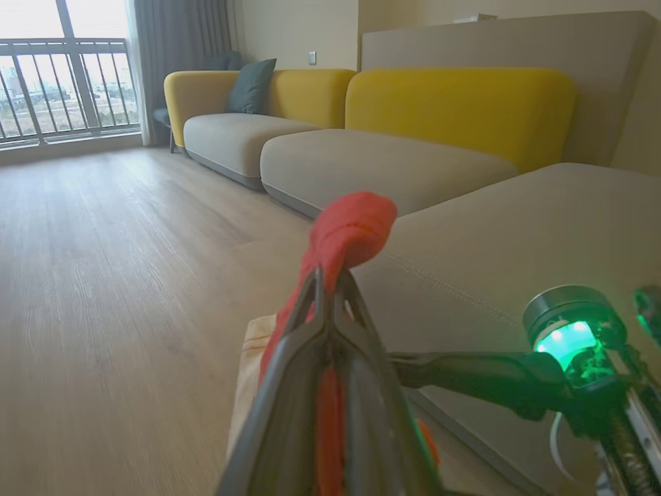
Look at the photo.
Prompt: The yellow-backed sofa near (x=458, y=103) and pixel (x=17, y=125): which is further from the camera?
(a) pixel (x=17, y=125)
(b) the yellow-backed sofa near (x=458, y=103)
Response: a

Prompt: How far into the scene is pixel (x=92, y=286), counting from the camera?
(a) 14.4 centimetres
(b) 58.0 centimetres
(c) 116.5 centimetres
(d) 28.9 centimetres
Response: c

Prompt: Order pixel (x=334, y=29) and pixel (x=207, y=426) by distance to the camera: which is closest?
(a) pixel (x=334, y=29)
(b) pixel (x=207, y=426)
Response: b

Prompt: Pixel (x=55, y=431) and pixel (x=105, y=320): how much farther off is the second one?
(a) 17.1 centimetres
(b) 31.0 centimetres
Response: b

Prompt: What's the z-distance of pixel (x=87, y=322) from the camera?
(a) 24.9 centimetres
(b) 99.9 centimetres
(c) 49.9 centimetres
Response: b

